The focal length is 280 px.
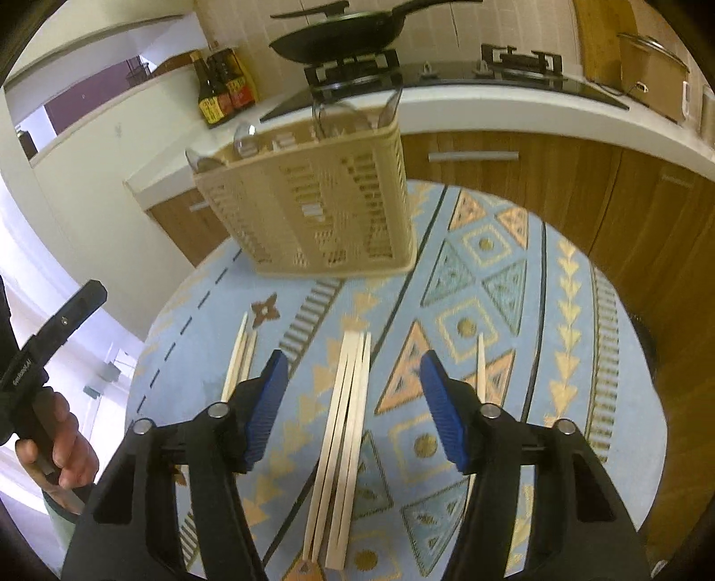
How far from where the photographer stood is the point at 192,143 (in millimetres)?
612

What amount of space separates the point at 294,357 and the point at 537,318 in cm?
22.1

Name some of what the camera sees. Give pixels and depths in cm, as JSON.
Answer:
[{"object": "round patterned table", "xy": [559, 313], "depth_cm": 19.8}, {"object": "beige slotted utensil basket", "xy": [313, 206], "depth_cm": 21.3}]

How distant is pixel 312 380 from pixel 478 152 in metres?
0.379

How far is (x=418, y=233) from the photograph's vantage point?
0.296 m

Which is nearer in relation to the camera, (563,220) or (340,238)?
(340,238)

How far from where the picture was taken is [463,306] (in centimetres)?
22.9

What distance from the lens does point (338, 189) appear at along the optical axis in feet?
0.645

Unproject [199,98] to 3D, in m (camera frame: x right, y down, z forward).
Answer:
(-0.466, -0.575, 0.568)

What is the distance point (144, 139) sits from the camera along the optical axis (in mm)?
457

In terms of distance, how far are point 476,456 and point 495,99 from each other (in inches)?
15.53

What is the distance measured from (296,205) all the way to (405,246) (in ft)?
0.338

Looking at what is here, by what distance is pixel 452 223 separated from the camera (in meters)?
0.293

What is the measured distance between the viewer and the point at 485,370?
7.52 inches

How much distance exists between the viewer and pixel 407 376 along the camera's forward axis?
0.675ft

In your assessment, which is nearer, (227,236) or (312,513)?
(312,513)

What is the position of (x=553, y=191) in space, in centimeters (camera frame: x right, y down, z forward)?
(34.6, -17.4, 36.7)

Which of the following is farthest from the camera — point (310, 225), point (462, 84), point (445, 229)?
point (462, 84)
